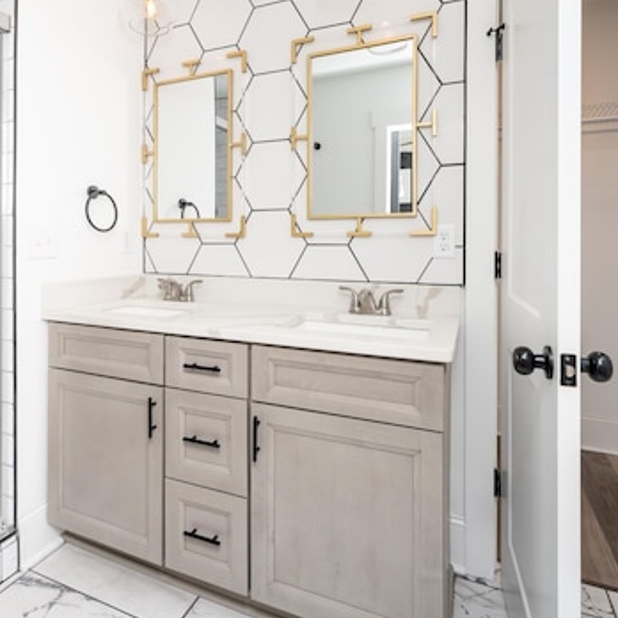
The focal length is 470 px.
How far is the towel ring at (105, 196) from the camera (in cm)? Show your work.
Edge pixels: (98, 186), (99, 233)
Physical size ≈ 20.4 cm
Size in the image = √((99 − 98)² + (233 − 186)²) = 47 px
Depth = focal length × physical size ÷ size in the image = 470 × 20.4 ÷ 47 = 204.0 cm
